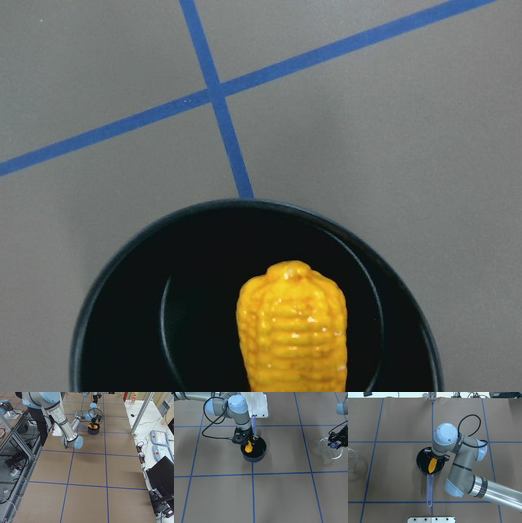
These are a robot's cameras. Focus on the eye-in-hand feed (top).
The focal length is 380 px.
* **the spot at (x=229, y=108) depth:** 26.0 cm
* **distance from the pot at (x=163, y=327) to the spot at (x=229, y=108):** 15.4 cm
* **the spot at (x=170, y=27) depth:** 26.6 cm
* **the corn at (x=292, y=335) depth estimate:** 16.7 cm
* **deeper object, the spot at (x=28, y=35) vs the spot at (x=486, y=200):** The spot at (x=28, y=35)
* **depth to the pot at (x=163, y=327):** 25.0 cm
* **camera range to the spot at (x=419, y=131):** 24.2 cm
